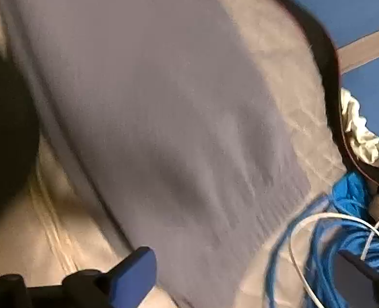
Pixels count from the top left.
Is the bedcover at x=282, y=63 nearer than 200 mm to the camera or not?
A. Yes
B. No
B
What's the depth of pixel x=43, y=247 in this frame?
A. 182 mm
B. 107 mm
A
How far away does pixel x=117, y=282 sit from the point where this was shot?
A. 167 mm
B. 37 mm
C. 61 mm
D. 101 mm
D
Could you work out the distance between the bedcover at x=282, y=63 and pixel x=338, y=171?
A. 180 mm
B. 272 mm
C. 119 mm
A
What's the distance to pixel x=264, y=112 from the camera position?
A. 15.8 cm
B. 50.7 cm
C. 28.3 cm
C
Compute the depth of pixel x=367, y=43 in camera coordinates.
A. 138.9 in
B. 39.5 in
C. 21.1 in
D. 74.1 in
C
